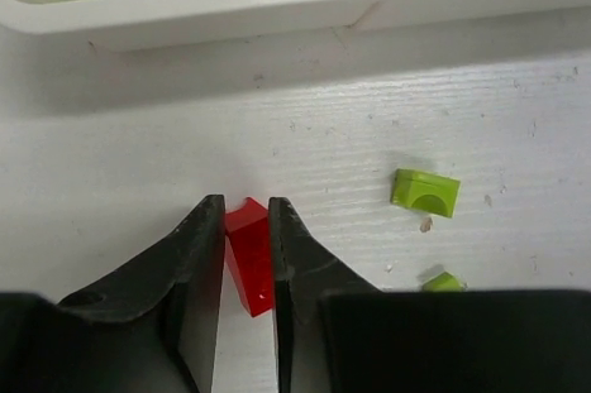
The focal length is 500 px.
Which side of the frame, left or right, is free of the lime green lego @ [424, 191]?
left
If the robot turned its wrist camera as little as possible so that the lime green lego @ [424, 191] ended up dead centre, would it turn right or left?
right
